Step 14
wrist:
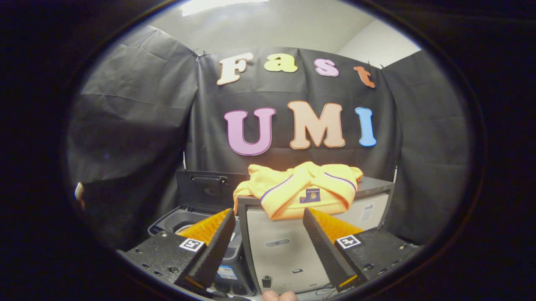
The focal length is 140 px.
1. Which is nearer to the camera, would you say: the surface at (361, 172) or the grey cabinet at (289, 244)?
The grey cabinet at (289, 244).
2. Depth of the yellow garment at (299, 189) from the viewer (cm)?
21.3cm.
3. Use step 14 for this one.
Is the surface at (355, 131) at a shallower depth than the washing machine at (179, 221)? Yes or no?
No.
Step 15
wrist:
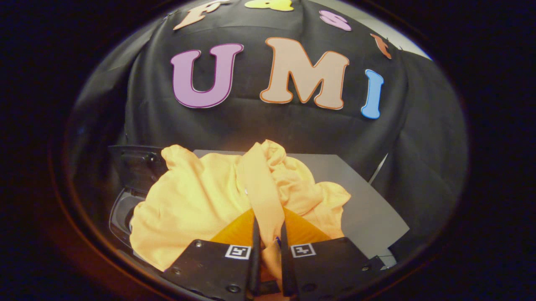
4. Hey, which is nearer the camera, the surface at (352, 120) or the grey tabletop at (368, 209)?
The grey tabletop at (368, 209).
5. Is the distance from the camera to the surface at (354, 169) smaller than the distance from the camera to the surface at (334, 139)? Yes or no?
No.
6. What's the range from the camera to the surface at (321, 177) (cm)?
25.7cm.
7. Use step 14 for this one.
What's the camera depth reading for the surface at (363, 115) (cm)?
68.1cm.
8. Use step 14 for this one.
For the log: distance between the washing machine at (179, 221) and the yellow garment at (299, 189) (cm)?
59.5cm.
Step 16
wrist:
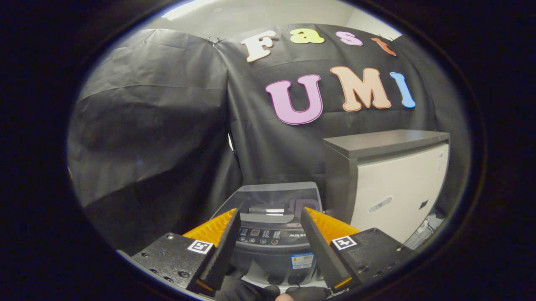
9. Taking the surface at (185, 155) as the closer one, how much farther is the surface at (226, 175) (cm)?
18.7cm.
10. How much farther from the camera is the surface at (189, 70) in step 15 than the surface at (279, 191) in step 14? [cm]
12.8cm.
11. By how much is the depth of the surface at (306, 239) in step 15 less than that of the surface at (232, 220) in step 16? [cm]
4.0cm.
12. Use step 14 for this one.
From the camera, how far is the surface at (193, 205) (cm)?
52.9cm.
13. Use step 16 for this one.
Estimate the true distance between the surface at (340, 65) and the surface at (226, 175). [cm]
79.7cm.
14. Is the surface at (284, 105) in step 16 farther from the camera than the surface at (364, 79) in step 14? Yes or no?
No.
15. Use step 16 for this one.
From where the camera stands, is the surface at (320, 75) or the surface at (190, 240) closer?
The surface at (190, 240).
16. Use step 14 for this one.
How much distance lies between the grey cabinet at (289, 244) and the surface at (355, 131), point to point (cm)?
75.7cm.
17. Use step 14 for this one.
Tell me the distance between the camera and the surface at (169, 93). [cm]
50.6cm.
